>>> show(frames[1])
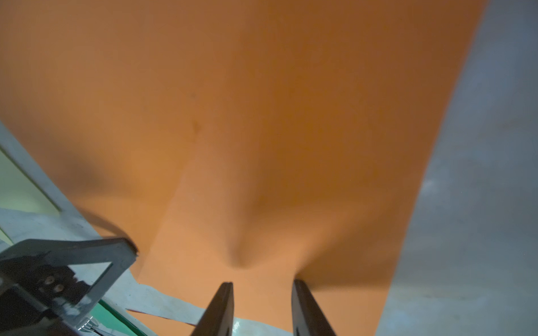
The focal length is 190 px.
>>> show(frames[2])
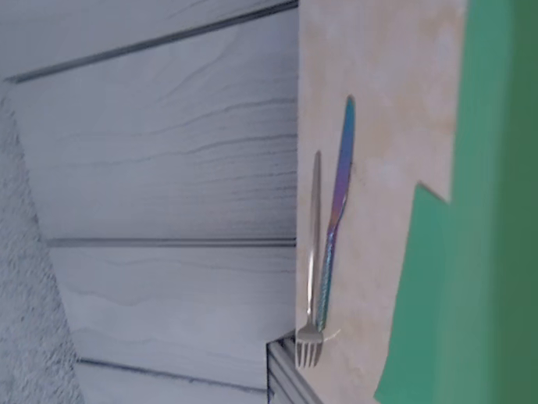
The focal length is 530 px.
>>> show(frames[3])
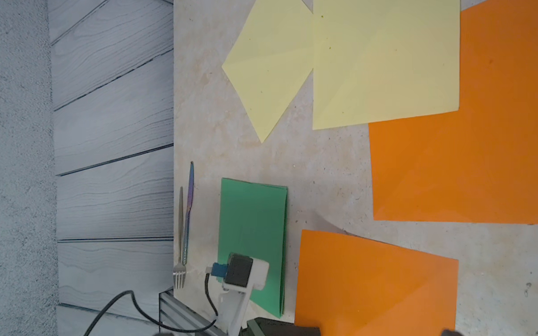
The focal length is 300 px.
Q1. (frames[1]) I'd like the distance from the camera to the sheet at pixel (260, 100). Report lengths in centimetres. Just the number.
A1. 5.5

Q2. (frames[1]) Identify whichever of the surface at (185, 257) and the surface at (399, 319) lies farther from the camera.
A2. surface at (185, 257)

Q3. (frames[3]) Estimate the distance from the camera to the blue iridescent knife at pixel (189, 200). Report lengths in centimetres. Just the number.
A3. 71.5

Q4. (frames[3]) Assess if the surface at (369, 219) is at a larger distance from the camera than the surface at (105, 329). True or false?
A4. False

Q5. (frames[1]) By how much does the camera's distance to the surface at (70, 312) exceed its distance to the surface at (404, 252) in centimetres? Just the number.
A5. 5.3

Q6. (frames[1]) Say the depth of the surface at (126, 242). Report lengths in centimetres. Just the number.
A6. 13.1

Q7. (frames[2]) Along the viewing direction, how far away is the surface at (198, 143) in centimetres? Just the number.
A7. 58.6

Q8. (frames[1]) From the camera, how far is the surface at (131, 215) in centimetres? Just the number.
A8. 11.5

